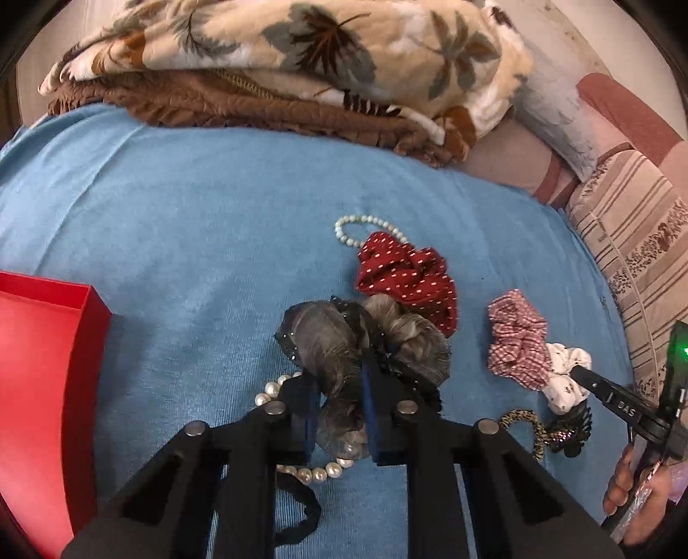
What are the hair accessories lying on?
A blue cloth surface

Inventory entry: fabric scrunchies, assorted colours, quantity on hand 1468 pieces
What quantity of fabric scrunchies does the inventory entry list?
1468 pieces

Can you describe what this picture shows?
A black gripper reaches over scrunchies and beaded bands spread on a blue cloth, with a red box at the left, a folded patterned blanket and cushions behind, and a hand holding another gripper at the right.

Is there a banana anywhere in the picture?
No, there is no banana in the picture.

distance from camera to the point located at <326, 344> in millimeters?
113

